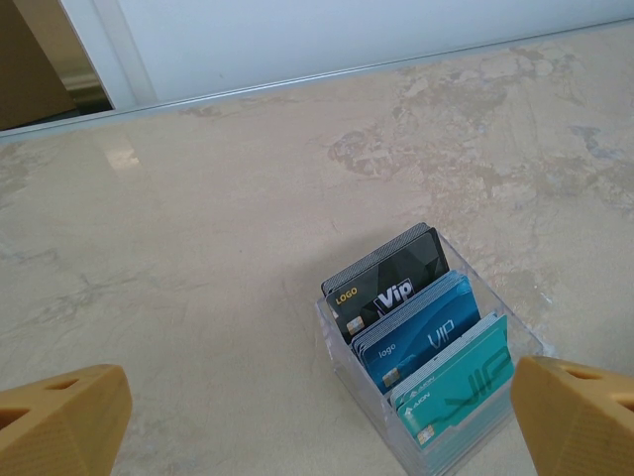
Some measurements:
<question>Which way to the card holder @ x=452, y=448 from the tool tip, left or right?</question>
<answer>Right</answer>
<question>If the hand keeps moving straight where it points, how far until the fingertips are level with the card holder @ x=452, y=448, in inches?</question>
<answer>3.0 in</answer>
